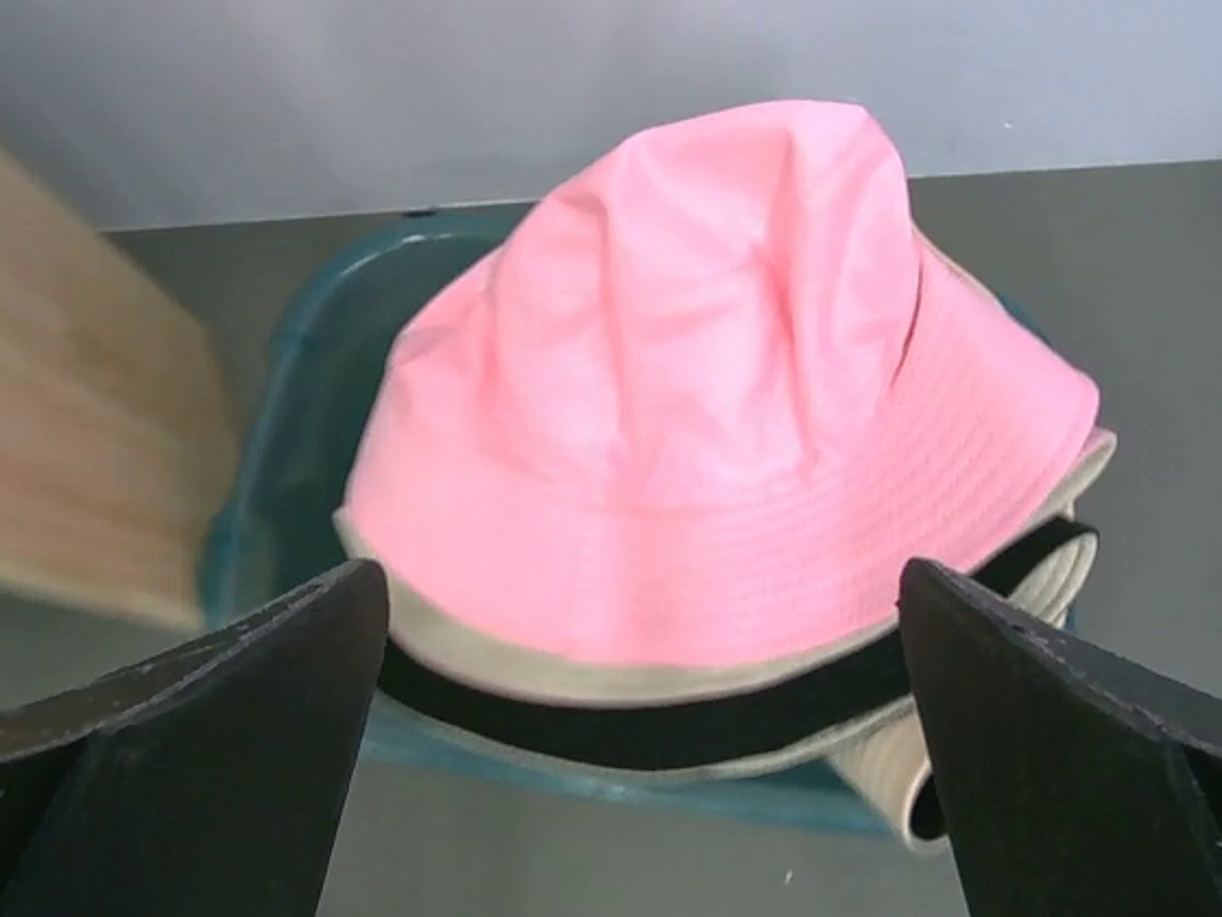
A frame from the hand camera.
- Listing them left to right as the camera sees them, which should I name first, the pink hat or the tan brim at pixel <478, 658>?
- The tan brim.
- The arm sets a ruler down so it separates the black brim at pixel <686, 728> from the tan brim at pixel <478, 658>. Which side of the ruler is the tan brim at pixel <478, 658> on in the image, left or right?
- Left.
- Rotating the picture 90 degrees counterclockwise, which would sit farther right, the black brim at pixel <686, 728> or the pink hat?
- The black brim.
